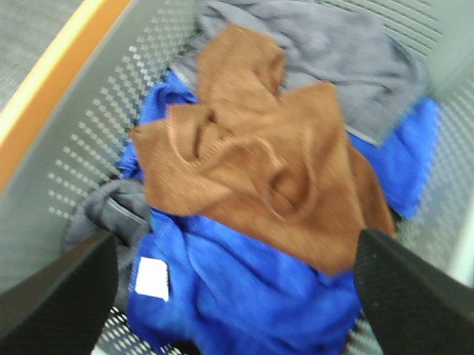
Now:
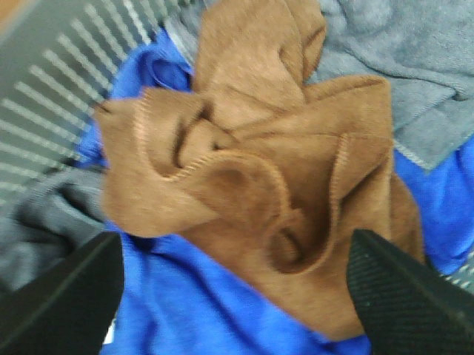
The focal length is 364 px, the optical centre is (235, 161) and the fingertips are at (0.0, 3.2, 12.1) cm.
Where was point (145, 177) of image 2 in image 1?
[176, 170]
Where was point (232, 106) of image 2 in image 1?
[229, 113]
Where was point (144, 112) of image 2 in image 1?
[172, 119]
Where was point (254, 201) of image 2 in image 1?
[255, 172]
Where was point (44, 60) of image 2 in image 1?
[93, 105]
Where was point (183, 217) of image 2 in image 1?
[206, 195]
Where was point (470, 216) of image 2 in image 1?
[416, 173]
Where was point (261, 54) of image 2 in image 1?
[242, 74]
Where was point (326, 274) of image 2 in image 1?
[317, 222]
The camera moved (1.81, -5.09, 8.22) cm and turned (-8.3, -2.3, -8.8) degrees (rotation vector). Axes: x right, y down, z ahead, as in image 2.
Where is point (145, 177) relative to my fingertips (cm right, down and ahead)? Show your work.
Same point in image 1: (176, 170)
Lens distortion: small
With the camera's turn undone = (176, 170) rotated by (8.3, 2.3, 8.8) degrees = (194, 109)
Shift in y = 109 - 177 = -68 px
Pixels from centre = 109 - 161 = -52 px
Depth = (focal length · move down - pixels from centre · move ahead) / shift = (364 · (-5.09) - (-52) · 8.22) / (-68) = (-1852.76 - (-427.44)) / (-68) = -1425.32 / (-68) = 21.0 cm
Right of the camera = (x - centre x) · depth / focal length = (145 - 235) · 21.0 / 364 = -5.2 cm
Down from the camera = (y - centre y) · depth / focal length = (177 - 161) · 21.0 / 364 = 0.9 cm
From the fingertips = (right, down, depth) - fingertips = (-5.2, 0.9, 21.0) - (0.0, 3.2, 12.1) = (-5.2, -2.3, 8.9) cm
If I closed now, would that point be between the fingertips? no
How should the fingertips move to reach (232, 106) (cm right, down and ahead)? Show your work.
Same point in image 1: (229, 113)
Lens distortion: small
With the camera's turn undone = (229, 113) rotated by (8.3, 2.3, 8.8) degrees = (255, 59)
Shift in y = 59 - 106 = -47 px
Pixels from centre = 59 - 161 = -102 px
Depth = (focal length · move down - pixels from centre · move ahead) / shift = (364 · (-5.09) - (-102) · 8.22) / (-47) = (-1852.76 - (-838.44)) / (-47) = -1014.32 / (-47) = 21.6 cm
Right of the camera = (x - centre x) · depth / focal length = (232 - 235) · 21.6 / 364 = -0.2 cm
Down from the camera = (y - centre y) · depth / focal length = (106 - 161) · 21.6 / 364 = -3.3 cm
From the fingertips = (right, down, depth) - fingertips = (-0.2, -3.3, 21.6) - (0.0, 3.2, 12.1) = (-0.2, -6.5, 9.5) cm
If I closed now, would that point be between the fingertips? no
